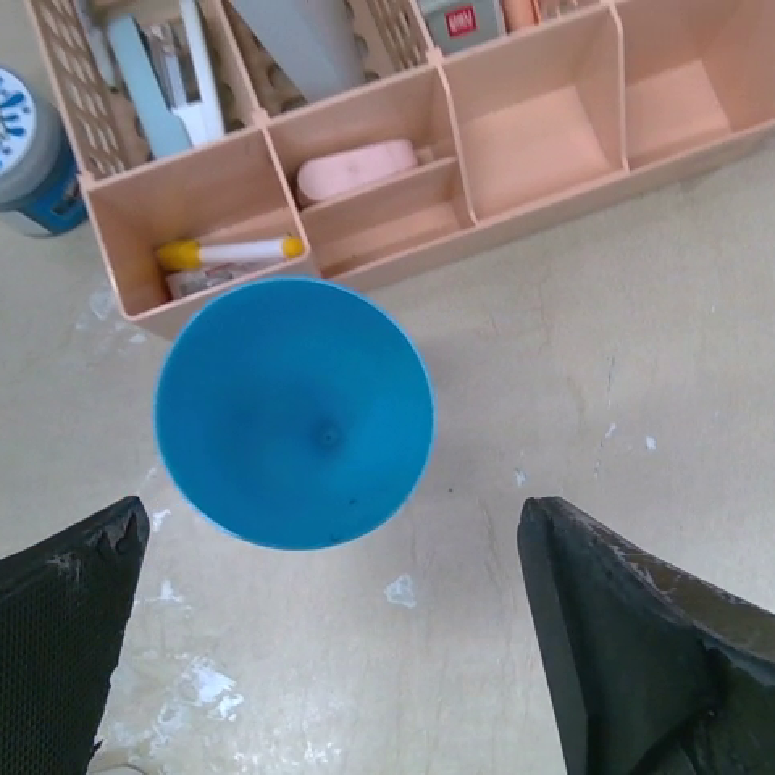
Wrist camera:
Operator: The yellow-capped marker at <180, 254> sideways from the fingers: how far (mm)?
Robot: 97 left
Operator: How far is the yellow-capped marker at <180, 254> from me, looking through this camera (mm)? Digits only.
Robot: 358
